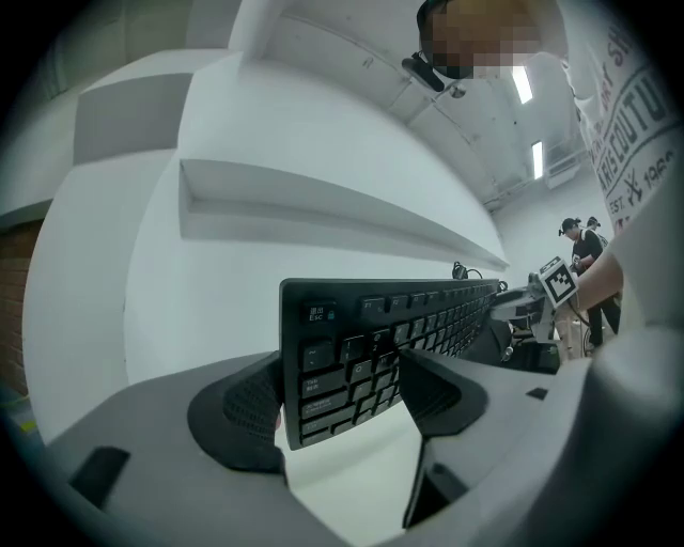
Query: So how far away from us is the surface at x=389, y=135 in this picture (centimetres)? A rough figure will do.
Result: 86 cm.
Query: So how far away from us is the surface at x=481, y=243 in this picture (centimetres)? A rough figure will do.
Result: 135 cm.
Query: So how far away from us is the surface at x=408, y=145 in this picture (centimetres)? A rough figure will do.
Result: 101 cm.
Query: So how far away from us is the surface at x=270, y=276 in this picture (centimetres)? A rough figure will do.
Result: 45 cm.
